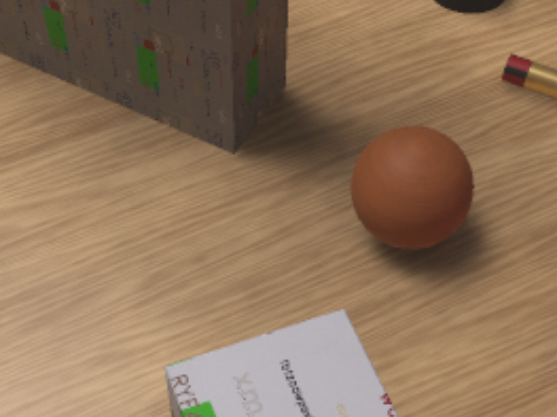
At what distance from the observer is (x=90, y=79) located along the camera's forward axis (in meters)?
0.556

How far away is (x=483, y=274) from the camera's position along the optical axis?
1.632ft

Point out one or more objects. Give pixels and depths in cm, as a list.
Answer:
- ball (411, 187): 46.4 cm
- battery (551, 81): 56.0 cm

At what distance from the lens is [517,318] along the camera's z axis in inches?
18.98

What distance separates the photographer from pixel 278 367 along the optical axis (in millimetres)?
380

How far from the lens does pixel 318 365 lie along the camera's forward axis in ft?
1.251

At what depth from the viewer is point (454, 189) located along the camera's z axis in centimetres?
46.9
